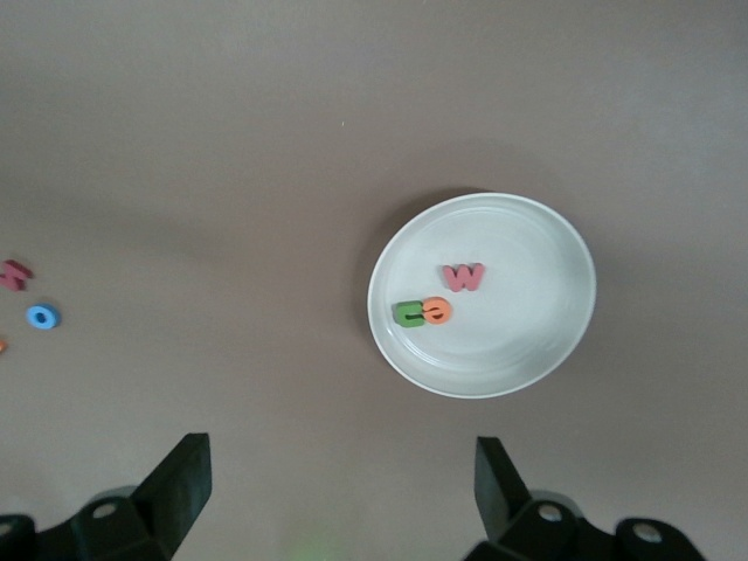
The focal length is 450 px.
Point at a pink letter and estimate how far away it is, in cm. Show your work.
Pixel: (458, 279)
Opposite edges: (446, 279), (482, 276)
Span in the image = √((482 − 446)² + (279 − 276)²) = 36 px
Actual span ≈ 3.2 cm
Distance = focal length × actual span ÷ span in the image = 450 × 3.2 ÷ 36 = 40.0 cm
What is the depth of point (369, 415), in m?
0.473
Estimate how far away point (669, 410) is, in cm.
46.4
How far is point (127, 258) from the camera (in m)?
0.410
